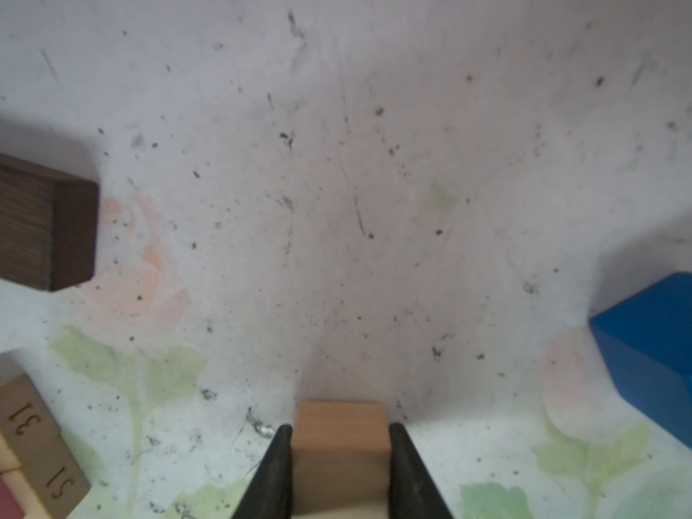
distance camera to the point at <194, 79>	3.2 in
true distance the point at <595, 498> to the point at <685, 140>	4.6 in
camera depth of the point at <410, 286>	3.6 in
